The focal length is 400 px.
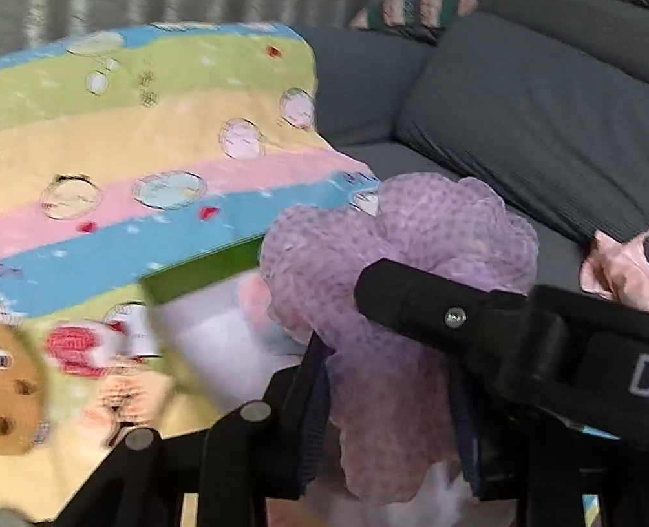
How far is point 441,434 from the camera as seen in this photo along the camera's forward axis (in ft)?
0.329

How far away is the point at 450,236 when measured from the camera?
11.3 centimetres

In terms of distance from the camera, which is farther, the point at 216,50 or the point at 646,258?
the point at 216,50

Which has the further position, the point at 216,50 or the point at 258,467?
the point at 216,50

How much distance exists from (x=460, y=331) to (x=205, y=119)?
0.589 metres

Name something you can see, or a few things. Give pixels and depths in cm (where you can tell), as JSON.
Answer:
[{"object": "striped blanket", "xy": [41, 152]}, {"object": "pink cloth", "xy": [635, 274], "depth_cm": 40.4}, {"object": "sheer purple scrunchie", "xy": [393, 402], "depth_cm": 10.0}, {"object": "dark grey sofa", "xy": [577, 119], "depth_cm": 54.3}]

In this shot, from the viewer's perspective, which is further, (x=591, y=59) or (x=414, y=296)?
(x=591, y=59)

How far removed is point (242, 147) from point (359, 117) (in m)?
0.271

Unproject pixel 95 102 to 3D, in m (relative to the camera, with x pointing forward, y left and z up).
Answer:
(0.478, 0.347, 0.223)

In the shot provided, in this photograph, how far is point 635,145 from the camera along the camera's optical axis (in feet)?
1.574

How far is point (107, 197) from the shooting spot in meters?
0.467

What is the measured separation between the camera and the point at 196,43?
1.782 feet

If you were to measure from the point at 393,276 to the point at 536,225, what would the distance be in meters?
0.601

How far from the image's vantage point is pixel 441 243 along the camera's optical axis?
0.112 meters

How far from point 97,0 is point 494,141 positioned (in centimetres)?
93.5

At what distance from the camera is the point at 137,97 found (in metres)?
0.511

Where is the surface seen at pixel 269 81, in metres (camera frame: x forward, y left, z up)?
(0.612, 0.101, 0.301)

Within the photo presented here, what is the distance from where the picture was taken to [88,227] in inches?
16.31
